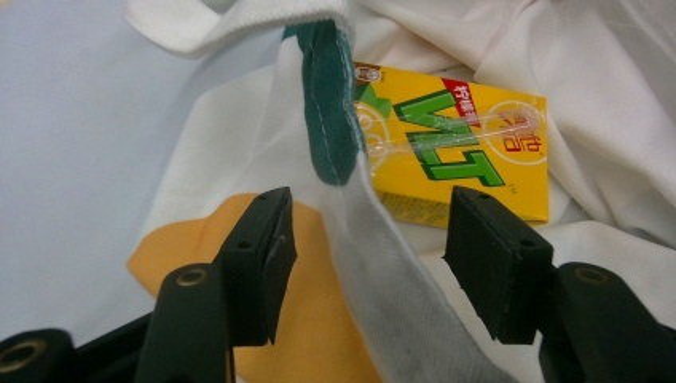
### What's the range from the camera to pixel 126,185?
Options: 18 centimeters | 28 centimeters
18 centimeters

### Give me the depth of pixel 552,21.
Options: 21 centimeters | 45 centimeters | 4 centimeters | 10 centimeters
21 centimeters

### Estimate depth: pixel 592,166.
Options: 10 centimeters | 17 centimeters | 6 centimeters
17 centimeters

### i need the depth for pixel 249,177
Options: 10 centimeters | 53 centimeters | 30 centimeters | 17 centimeters
17 centimeters

